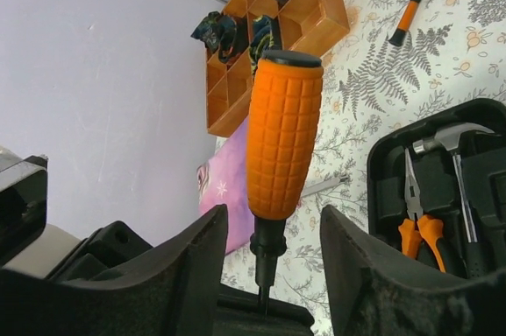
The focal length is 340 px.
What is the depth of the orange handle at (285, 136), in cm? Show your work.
True span ≈ 2.4 cm
Opposite edges: (248, 130), (314, 141)
Span in the image = √((314 - 248)² + (141 - 130)²) = 67 px
Depth = focal length × true span / span in the image = 340 × 2.4 / 67 = 12.2 cm
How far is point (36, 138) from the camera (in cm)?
60.7
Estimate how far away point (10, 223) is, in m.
0.152
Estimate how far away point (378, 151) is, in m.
0.363
